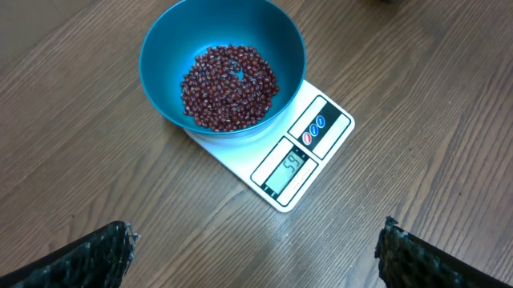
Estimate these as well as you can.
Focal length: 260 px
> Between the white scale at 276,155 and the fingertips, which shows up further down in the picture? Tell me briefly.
In the picture, the fingertips appear further down.
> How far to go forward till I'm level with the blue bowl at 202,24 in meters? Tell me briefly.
0.267 metres or so.
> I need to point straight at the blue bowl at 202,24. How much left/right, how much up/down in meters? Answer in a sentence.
Move 0.065 metres to the left and 0.065 metres up.
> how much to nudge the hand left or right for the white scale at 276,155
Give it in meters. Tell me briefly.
For the white scale at 276,155: 0.023 metres to the right.
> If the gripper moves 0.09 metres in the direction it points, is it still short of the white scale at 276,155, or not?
yep
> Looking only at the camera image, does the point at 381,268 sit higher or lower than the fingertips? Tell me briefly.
The point at 381,268 is lower in the camera image.
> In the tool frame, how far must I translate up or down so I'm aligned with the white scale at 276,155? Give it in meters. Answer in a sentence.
For the arm to point straight at the white scale at 276,155, its up/down shift in the gripper's frame is 0.077 metres down.
